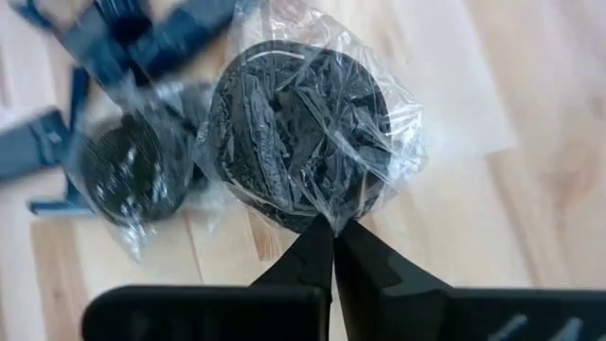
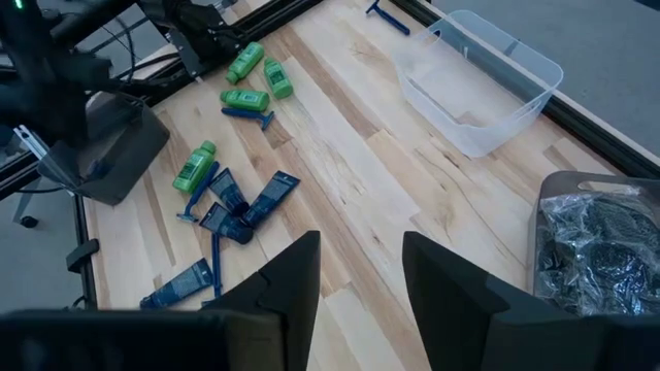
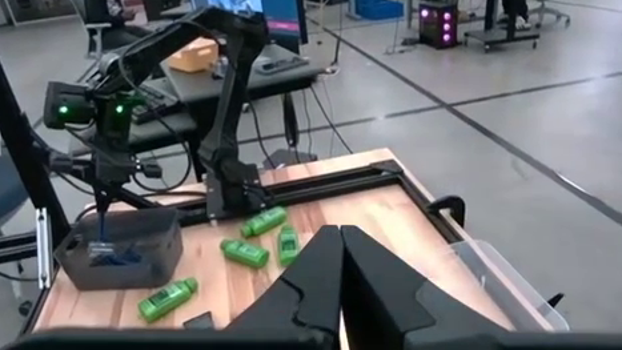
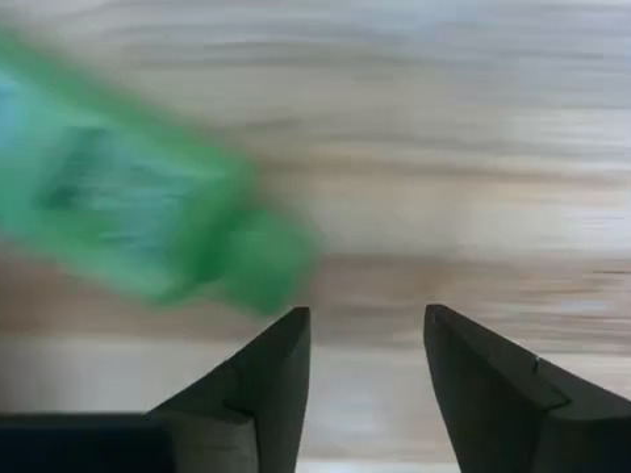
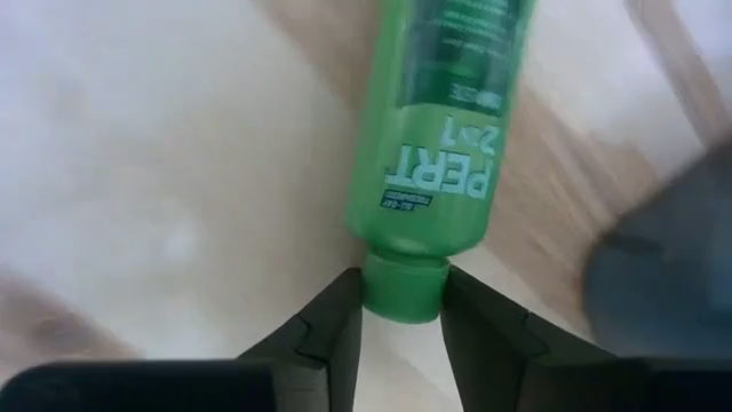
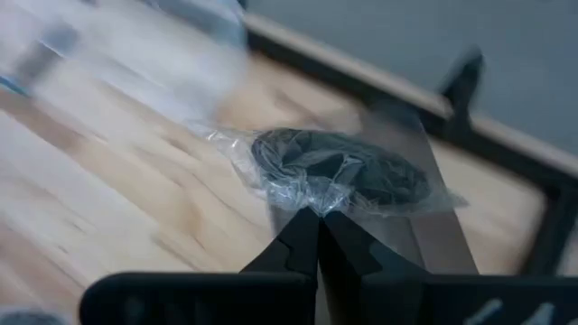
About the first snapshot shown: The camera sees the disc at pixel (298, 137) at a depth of 0.112 m.
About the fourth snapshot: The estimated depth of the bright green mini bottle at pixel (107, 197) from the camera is 0.107 m.
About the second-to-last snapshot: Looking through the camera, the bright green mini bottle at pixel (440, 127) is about 0.089 m away.
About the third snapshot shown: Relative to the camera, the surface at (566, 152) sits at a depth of 2.914 m.
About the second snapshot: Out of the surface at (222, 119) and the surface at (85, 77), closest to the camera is the surface at (85, 77).
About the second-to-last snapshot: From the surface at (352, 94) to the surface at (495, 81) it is 0.041 m.
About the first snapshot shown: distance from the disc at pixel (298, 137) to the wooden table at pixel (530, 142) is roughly 0.157 m
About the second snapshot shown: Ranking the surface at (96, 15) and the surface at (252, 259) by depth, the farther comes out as the surface at (96, 15).
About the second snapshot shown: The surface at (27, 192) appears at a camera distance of 0.748 m.
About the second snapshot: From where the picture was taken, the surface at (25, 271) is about 1.736 m away.
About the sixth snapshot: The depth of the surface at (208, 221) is 0.314 m.
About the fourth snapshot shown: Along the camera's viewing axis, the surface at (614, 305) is 0.119 m out.
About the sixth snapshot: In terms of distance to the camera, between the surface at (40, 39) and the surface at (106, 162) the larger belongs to the surface at (40, 39).
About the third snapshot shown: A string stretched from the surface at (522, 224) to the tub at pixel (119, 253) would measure 2.108 m.
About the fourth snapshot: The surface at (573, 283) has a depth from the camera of 0.117 m.
